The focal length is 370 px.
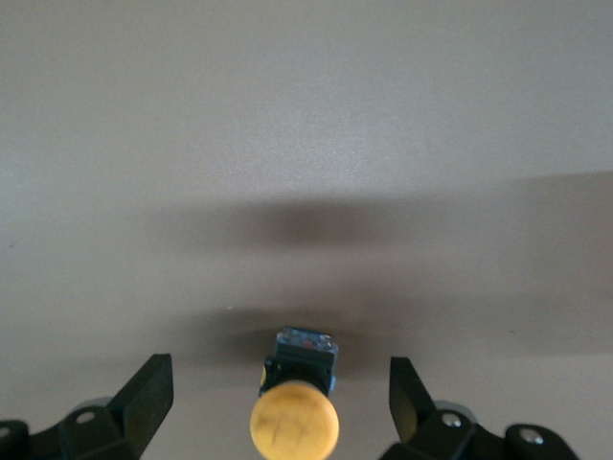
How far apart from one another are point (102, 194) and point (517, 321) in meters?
0.27

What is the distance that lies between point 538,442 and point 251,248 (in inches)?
6.69

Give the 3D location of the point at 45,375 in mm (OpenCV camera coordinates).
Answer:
(-175, 95, 244)

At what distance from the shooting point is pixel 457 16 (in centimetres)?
20.8

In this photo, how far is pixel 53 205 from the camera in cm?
23.1

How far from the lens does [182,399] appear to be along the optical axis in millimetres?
242

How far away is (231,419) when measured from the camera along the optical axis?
242 mm

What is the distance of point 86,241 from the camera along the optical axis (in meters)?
0.23

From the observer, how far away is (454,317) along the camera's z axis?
22.9 cm

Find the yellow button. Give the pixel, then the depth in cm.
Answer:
[294, 423], 15.7 cm

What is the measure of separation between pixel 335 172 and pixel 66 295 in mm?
189

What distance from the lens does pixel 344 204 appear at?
8.79 inches

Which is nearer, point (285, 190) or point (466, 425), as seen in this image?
point (466, 425)

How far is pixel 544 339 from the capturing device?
0.748 feet

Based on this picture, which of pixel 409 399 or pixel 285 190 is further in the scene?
pixel 285 190

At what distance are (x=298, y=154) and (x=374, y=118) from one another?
49mm

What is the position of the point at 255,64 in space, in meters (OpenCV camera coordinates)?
(-0.031, -0.098, 0.216)
